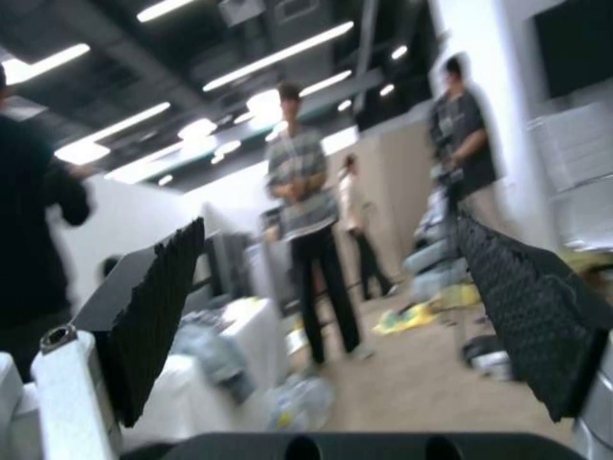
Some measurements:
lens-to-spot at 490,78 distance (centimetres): 326
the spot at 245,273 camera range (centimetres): 541
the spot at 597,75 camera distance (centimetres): 255
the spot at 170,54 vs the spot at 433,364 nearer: spot at 433,364
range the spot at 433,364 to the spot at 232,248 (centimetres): 407
